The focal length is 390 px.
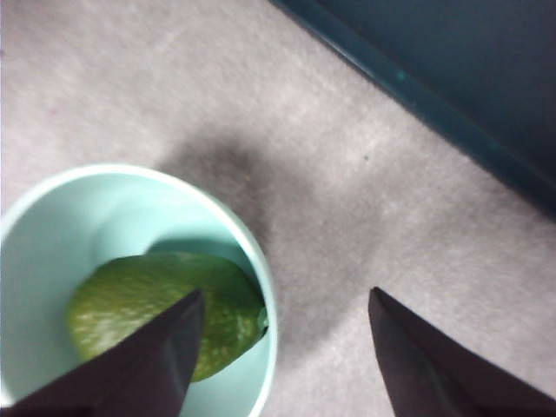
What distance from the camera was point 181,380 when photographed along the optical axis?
0.103 metres

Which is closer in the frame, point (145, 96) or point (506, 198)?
point (506, 198)

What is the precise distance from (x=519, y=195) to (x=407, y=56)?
0.078 meters

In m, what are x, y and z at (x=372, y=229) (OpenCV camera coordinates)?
(0.041, 0.011, 0.184)

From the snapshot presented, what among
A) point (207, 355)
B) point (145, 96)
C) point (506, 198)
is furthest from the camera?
point (145, 96)

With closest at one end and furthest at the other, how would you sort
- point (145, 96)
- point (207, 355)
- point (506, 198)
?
1. point (207, 355)
2. point (506, 198)
3. point (145, 96)

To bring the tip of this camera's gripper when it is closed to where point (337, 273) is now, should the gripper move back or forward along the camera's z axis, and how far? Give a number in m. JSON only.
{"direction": "forward", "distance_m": 0.065}

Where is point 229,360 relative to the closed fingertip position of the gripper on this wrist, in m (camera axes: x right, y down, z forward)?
(-0.023, 0.032, 0.035)

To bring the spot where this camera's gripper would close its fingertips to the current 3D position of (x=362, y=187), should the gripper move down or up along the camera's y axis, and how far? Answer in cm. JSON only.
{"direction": "up", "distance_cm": 3.9}

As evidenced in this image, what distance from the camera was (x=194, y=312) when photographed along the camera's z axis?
0.362 feet

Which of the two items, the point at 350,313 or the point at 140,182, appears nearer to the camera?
the point at 140,182

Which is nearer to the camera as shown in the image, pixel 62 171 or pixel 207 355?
pixel 207 355

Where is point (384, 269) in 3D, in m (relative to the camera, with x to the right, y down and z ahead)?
(0.047, 0.029, 0.184)

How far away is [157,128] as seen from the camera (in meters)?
0.197

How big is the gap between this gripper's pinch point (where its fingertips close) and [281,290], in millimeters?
72

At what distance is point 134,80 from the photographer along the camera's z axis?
0.645 feet

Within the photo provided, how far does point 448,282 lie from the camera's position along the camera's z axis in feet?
0.590

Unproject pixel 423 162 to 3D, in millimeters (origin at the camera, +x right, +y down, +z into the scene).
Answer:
(63, -20, 177)

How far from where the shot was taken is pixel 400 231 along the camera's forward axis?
0.182 m

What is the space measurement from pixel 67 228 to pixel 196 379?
0.088 m

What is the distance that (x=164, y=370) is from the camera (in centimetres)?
9.2

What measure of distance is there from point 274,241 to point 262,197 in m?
0.023

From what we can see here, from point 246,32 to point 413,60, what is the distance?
0.078 m

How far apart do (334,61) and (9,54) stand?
0.562 ft

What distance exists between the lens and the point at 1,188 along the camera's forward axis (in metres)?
0.216

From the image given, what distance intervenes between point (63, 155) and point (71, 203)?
0.056 meters

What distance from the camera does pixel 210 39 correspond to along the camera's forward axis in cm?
18.9
